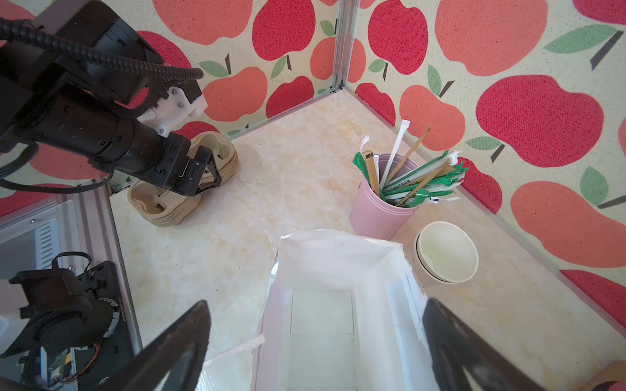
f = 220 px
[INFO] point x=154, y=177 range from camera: 273 millimetres.
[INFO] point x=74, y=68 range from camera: 180 millimetres.
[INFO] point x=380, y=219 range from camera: 379 millimetres.
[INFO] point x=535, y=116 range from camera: 400 millimetres.
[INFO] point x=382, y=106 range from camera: 681 millimetres.
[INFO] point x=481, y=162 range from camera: 513 millimetres.
